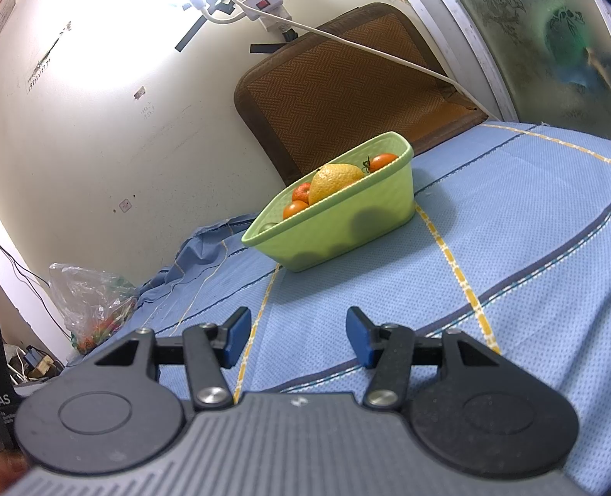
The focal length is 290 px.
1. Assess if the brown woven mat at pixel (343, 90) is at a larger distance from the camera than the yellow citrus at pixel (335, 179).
Yes
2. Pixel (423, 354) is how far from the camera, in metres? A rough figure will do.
The camera is 0.09 m from pixel (423, 354).
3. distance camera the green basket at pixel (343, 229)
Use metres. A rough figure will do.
Looks like 0.23 m.
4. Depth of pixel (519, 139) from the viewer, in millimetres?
Approximately 220 mm.
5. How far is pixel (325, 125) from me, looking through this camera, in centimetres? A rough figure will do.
The depth is 49 cm.
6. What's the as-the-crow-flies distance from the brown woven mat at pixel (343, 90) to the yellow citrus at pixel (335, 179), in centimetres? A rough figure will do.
Close to 29 cm.
